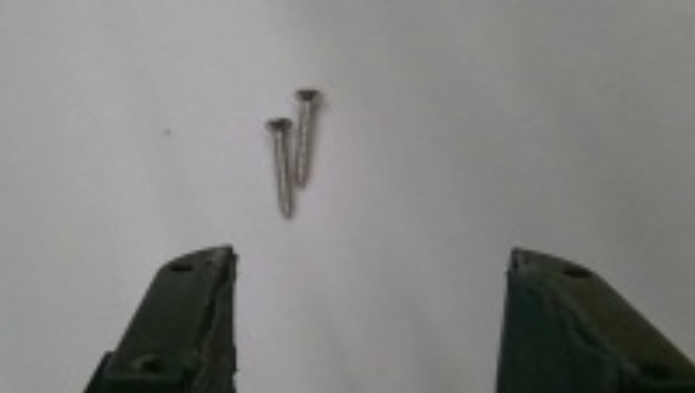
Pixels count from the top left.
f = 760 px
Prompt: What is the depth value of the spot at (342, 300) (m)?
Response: 0.171 m

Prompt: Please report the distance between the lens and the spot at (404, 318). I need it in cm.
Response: 16.8 cm

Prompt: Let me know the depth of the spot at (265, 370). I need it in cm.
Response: 16.5 cm

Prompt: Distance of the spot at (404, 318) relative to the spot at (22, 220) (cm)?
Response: 9.7 cm

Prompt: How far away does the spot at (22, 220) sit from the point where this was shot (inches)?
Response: 7.2 in

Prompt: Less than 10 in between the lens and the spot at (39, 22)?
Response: yes

